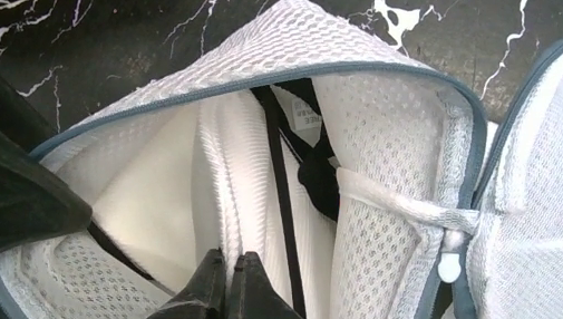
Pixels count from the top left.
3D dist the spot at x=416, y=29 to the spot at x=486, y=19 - 4 cm.
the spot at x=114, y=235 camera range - 19 cm.
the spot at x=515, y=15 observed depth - 28 cm.
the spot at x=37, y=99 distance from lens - 29 cm.
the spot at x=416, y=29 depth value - 28 cm.
